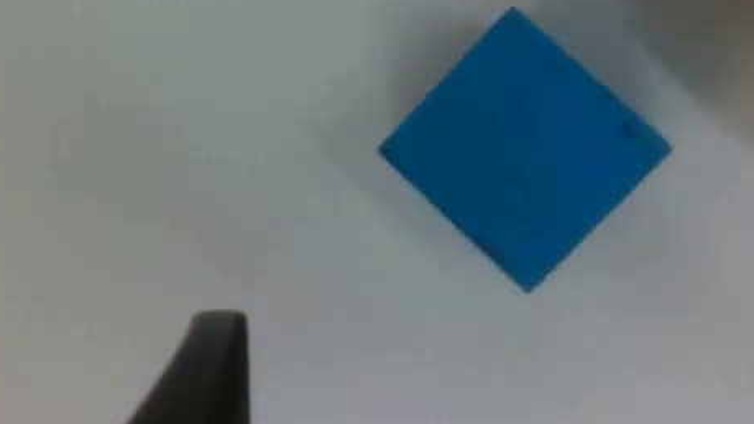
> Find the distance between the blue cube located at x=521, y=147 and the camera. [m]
0.239 m
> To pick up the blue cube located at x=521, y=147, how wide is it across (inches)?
1.9 in
